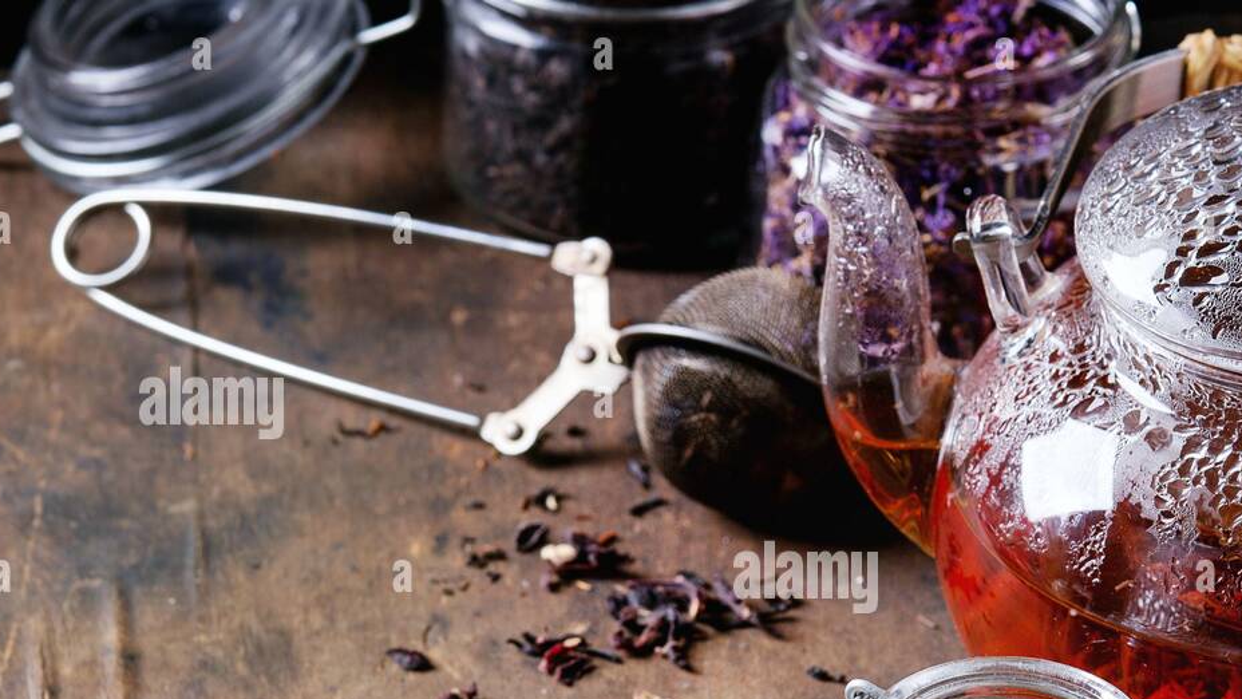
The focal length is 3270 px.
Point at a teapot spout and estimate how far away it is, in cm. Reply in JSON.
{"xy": [877, 334], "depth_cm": 61.4}
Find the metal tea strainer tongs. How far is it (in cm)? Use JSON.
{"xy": [578, 359], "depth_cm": 72.4}
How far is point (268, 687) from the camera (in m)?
0.647
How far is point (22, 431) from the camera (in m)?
0.723
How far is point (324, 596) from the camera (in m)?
0.671
